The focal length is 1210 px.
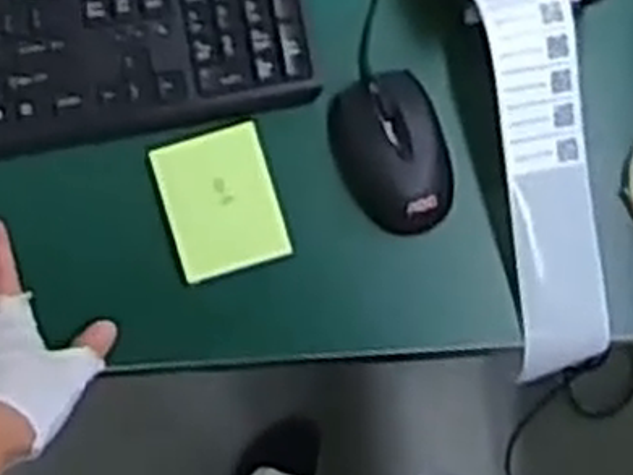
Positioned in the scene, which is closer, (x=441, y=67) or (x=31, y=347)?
(x=31, y=347)

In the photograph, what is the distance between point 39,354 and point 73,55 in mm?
198

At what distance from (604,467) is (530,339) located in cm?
81.7

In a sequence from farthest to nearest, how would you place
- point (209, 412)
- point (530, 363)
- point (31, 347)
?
point (209, 412)
point (530, 363)
point (31, 347)

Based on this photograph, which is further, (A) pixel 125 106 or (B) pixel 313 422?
(B) pixel 313 422

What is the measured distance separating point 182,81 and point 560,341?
30.4 cm

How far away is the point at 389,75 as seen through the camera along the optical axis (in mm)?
802

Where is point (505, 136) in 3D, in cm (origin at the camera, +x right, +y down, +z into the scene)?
(12.1, -6.4, 78.7)

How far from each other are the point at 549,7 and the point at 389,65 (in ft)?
0.362

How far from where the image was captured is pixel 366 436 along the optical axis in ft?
5.120

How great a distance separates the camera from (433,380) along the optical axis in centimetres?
157.7

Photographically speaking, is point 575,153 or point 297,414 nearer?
point 575,153

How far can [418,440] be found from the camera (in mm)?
1575

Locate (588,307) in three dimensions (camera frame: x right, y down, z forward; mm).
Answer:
(179, 46, 809)

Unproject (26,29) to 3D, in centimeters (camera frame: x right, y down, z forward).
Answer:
(-19.1, -13.7, 79.1)

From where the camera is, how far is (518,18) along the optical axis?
78.4 cm

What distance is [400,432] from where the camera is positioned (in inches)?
61.83

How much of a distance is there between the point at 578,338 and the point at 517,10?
0.218 meters

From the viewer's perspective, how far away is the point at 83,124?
2.601 ft

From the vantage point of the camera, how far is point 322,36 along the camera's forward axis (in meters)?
0.814

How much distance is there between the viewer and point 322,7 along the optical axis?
2.689 feet

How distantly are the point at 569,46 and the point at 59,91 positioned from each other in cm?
33.1

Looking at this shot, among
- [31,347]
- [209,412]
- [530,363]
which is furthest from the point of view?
[209,412]
